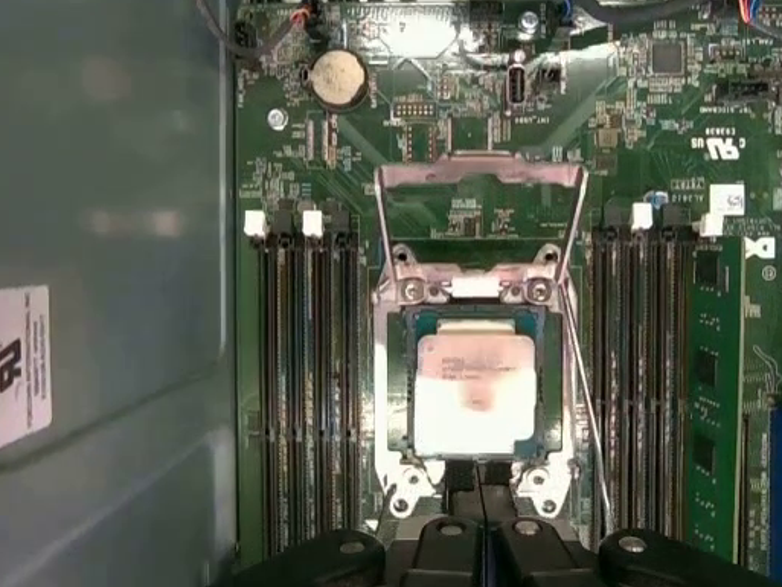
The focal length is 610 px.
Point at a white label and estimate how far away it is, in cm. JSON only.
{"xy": [17, 365], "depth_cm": 11.9}
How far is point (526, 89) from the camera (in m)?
0.220
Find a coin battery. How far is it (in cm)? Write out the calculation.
Location: (337, 76)
Opposite edges: (317, 57), (361, 101)
Apparent size = √((361 − 317)² + (101 − 57)²) = 62 px
Physical size ≈ 2.3 cm
Depth = focal length × physical size ÷ apparent size = 610 × 2.3 ÷ 62 = 22.6 cm
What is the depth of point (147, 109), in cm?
16.9
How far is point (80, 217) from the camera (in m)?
0.139
